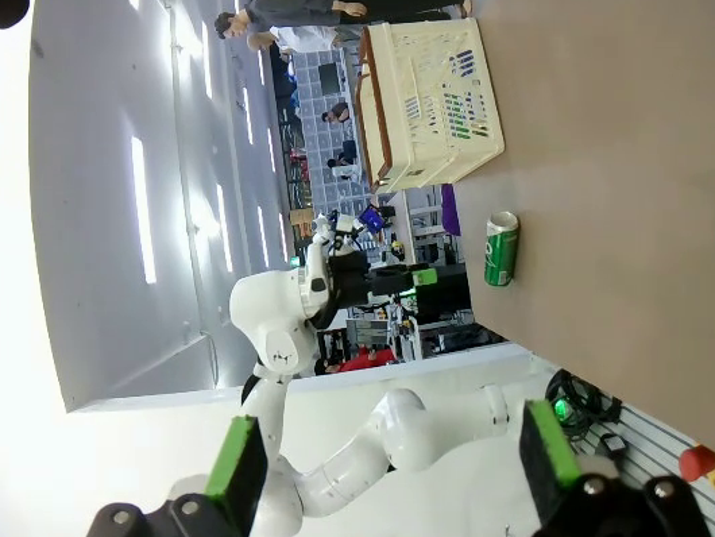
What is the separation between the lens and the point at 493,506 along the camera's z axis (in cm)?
186.6

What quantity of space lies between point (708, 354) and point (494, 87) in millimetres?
578

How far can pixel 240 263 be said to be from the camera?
486.6cm

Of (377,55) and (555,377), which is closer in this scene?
(377,55)

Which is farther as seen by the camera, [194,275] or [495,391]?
[194,275]

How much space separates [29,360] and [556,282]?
6.998 ft

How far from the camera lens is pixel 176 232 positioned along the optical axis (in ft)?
11.230

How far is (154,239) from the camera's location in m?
3.070

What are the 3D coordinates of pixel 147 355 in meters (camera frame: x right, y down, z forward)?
(-1.270, 0.529, 2.730)

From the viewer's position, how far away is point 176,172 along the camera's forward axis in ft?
11.660

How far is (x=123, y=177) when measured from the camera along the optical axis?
107.69 inches

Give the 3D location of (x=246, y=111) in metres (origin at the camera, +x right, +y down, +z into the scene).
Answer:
(-1.258, -1.775, 5.207)

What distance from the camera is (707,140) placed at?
311mm

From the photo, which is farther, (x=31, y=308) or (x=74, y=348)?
(x=74, y=348)

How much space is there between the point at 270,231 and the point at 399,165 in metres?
5.305

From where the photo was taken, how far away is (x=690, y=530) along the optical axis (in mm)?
70

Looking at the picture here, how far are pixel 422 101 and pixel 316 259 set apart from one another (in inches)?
12.34
